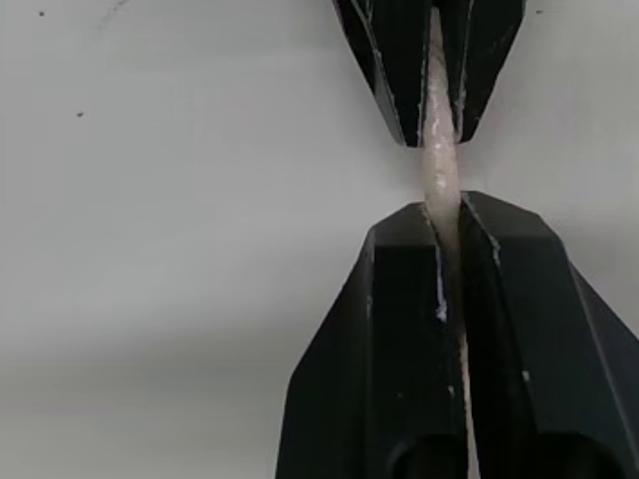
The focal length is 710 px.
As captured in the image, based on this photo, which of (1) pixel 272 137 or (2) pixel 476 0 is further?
(1) pixel 272 137

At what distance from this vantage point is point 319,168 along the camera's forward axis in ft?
0.375

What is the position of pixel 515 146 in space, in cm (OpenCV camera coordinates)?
(3.2, -1.5, 11.4)

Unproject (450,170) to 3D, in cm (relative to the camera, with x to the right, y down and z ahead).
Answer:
(1.8, -1.0, 9.7)

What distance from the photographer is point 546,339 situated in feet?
0.213

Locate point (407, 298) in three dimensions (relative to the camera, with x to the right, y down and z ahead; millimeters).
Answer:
(9, 6, 70)

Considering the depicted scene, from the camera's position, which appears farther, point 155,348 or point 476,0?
point 155,348

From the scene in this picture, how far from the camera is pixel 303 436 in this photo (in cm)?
6.6

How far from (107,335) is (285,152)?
0.039 m

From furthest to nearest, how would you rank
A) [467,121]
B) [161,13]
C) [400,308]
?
[161,13]
[467,121]
[400,308]

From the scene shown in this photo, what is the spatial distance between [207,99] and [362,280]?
55 mm

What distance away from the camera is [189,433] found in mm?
108

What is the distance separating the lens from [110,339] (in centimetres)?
11.1

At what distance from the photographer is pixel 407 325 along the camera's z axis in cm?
6.7

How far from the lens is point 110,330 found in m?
0.111

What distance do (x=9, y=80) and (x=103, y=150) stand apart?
21mm

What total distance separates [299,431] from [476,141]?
6.4cm

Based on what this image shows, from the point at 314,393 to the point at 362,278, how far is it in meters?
0.014

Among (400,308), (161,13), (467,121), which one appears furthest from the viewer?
(161,13)

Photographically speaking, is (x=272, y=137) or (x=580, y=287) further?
(x=272, y=137)

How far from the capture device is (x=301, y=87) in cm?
11.8

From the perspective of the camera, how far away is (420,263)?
7.4 centimetres

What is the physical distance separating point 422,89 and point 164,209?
1.88 inches
